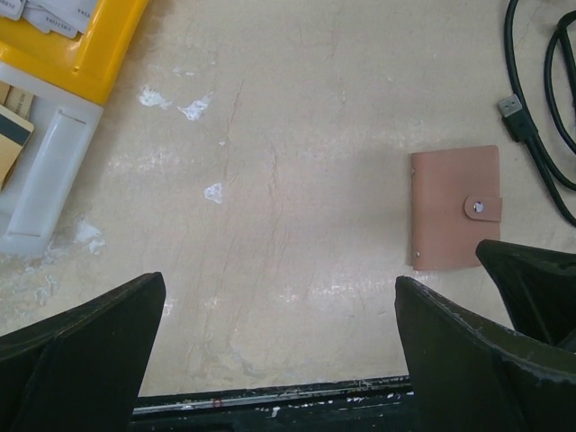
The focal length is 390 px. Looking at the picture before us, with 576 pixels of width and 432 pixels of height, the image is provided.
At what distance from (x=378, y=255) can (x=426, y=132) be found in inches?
4.62

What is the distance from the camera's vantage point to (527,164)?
1.163 ft

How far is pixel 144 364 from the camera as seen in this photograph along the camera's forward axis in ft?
0.430

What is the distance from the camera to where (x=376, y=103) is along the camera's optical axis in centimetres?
33.3

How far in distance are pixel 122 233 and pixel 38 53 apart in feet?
0.490

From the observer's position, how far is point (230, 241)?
1.096 ft

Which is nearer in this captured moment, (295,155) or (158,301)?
(158,301)

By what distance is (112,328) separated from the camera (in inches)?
4.17

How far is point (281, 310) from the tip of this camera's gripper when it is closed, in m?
0.207

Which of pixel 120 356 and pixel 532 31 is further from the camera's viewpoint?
pixel 532 31

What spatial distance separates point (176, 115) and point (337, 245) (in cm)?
17.5

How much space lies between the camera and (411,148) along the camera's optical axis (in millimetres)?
341

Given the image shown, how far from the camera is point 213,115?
0.320m

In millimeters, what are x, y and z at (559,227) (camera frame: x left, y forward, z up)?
(-264, 366, -11)

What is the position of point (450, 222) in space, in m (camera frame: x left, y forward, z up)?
(-0.142, 0.334, -0.006)

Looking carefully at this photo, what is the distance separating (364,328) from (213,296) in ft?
0.462

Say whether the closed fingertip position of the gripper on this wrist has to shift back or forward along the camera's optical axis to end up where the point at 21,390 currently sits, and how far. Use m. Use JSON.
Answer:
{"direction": "back", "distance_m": 0.077}

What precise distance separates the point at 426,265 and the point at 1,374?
32.2cm

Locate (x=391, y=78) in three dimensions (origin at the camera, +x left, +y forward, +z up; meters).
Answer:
(-0.090, 0.332, 0.119)

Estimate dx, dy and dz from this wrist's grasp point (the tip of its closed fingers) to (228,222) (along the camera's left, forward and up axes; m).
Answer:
(0.047, 0.184, 0.020)

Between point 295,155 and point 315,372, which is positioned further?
point 315,372

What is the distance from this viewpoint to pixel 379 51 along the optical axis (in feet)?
1.076

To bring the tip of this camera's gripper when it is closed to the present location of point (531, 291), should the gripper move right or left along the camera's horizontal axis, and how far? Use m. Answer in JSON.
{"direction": "right", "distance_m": 0.136}

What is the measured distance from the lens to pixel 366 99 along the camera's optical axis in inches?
13.06

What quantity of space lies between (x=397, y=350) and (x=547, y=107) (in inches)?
10.50

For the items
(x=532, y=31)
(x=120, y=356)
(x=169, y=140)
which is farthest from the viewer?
(x=532, y=31)

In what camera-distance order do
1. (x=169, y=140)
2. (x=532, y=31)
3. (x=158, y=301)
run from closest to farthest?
(x=158, y=301)
(x=169, y=140)
(x=532, y=31)
